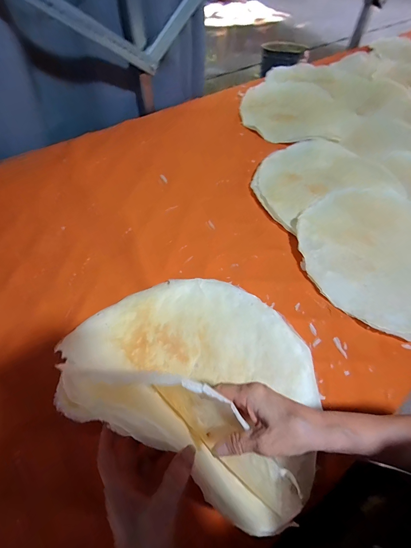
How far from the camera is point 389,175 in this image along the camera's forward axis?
762mm

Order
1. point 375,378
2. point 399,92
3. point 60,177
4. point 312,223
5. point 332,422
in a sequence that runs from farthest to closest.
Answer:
point 399,92 > point 60,177 > point 312,223 > point 375,378 > point 332,422

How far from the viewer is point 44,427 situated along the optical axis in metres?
0.415

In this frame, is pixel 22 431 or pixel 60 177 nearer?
pixel 22 431

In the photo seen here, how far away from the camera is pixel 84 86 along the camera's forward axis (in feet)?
2.881

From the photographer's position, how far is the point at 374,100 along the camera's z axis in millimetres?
1013

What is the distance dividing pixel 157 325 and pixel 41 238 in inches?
13.65

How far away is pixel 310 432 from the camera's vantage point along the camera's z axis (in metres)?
0.250

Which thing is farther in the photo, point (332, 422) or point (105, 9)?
point (105, 9)

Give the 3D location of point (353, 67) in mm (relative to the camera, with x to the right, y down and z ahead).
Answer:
(674, -943, 1237)

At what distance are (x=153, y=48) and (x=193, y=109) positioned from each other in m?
0.200

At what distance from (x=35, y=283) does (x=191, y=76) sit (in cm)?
87.2

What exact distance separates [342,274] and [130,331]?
0.430 meters

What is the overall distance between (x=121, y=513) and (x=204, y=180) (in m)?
0.686

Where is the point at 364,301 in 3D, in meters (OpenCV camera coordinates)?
(0.306, 0.053, 0.521)

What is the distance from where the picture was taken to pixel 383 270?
0.560m

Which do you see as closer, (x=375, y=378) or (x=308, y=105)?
(x=375, y=378)

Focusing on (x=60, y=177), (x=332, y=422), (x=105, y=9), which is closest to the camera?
(x=332, y=422)

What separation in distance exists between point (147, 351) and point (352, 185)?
0.672 m

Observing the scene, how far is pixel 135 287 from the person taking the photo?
53.4 cm

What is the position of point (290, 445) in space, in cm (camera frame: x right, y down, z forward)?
(7.8, 15.8, 25.0)

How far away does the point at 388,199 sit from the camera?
681 mm

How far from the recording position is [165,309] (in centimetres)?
49.2
